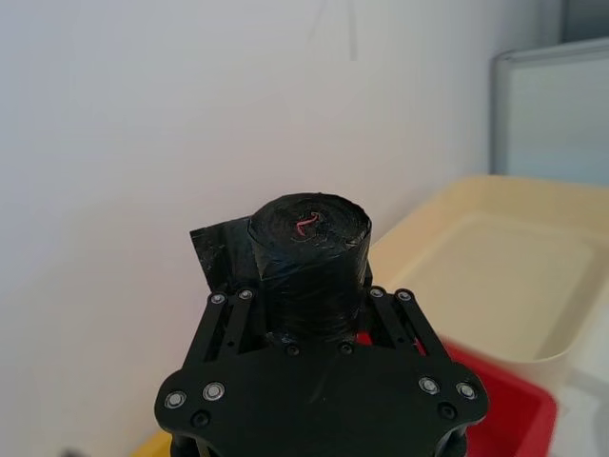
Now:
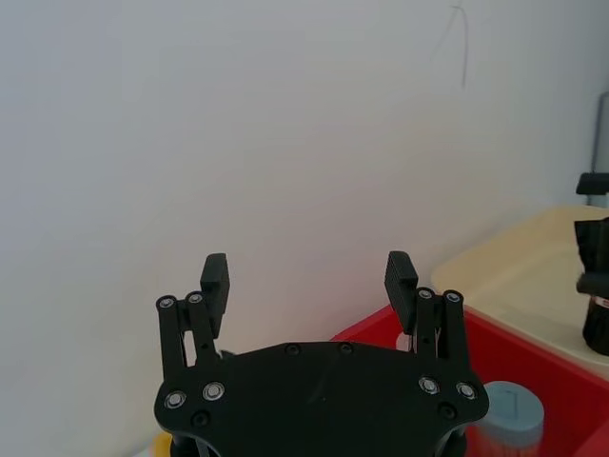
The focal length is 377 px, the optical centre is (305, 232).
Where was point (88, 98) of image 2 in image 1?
out of view
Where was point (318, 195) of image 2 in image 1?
[197, 207]
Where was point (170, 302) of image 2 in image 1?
on the gripper
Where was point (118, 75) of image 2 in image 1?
out of view
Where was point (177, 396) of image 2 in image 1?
on the gripper
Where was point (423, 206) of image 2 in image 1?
hidden
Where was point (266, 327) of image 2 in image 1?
[160, 370]
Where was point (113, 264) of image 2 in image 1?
out of view
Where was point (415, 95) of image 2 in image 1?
[299, 75]
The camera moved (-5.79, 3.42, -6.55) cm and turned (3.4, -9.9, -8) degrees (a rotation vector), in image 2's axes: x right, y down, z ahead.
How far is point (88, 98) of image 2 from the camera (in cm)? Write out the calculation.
Same point in image 1: out of view, so can't triangulate
Depth ≈ 33.4 cm
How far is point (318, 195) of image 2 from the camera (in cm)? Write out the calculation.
Same point in image 1: (197, 207)
Lens distortion: small
Corrected for the turn = (197, 207) rotated by (-3.4, 9.9, 8) degrees = (268, 220)
Shift in x = 268 - 318 = -50 px
Pixels from centre = 268 - 305 = -37 px
Depth = (focal length * move right - pixels from centre * move ahead) / shift = (377 * (-5.79) - (-37) * (-6.55)) / (-50) = (-2182.83 - 242.35) / (-50) = -2425.18 / (-50) = 48.5 cm
